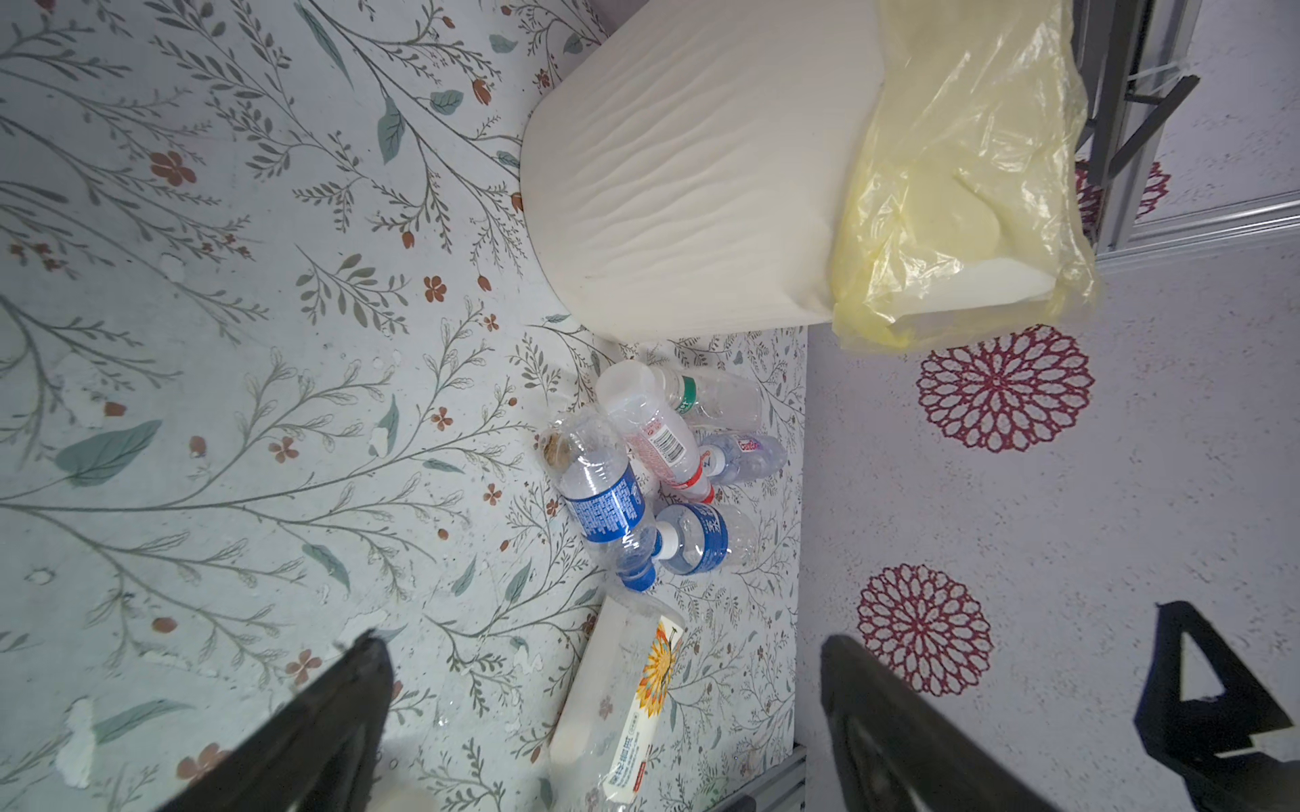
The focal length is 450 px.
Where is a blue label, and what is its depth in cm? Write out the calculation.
Position in the image: (611, 511)
Endpoints: (582, 526), (640, 491)
Size in the image = sqrt((640 - 582)^2 + (526 - 491)^2) = 68 px
Actual size ≈ 5.0 cm
Distance from the camera = focal length * actual size / size in the image = 450 * 5.0 / 68 = 33.1 cm
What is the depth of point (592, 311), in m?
0.378
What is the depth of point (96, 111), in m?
0.189
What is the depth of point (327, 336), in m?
0.249
